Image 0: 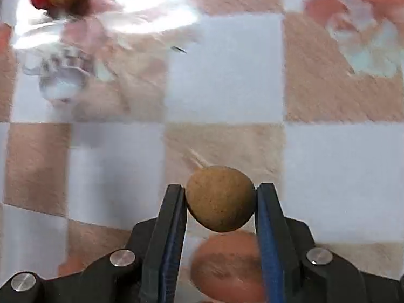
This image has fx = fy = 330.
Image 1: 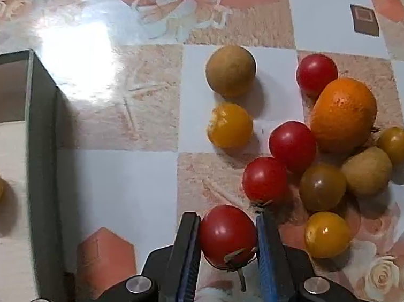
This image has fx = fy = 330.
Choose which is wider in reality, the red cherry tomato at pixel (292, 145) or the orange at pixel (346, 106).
orange

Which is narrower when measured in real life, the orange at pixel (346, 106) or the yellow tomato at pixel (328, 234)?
yellow tomato

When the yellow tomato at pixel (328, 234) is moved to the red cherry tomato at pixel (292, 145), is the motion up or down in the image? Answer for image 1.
up

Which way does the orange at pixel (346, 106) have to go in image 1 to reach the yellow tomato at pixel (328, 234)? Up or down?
down

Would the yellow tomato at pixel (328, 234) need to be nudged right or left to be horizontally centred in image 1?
left

